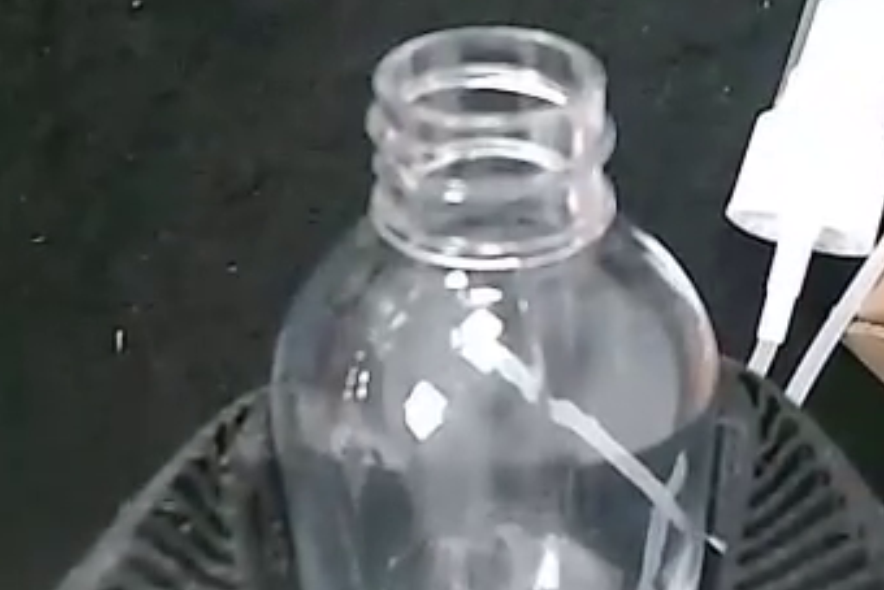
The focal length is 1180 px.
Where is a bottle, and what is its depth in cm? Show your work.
Position in the image: (497, 383)
Opposite edges: (282, 465), (716, 465)
Size in pixels = 716 − 282 = 434 px
Actual size ≈ 4.2 cm
Distance from the camera = focal length × actual size ÷ size in pixels = 1180 × 4.2 ÷ 434 = 11.4 cm
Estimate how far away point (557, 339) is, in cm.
10.6
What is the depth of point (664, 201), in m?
0.19
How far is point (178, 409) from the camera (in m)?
0.18
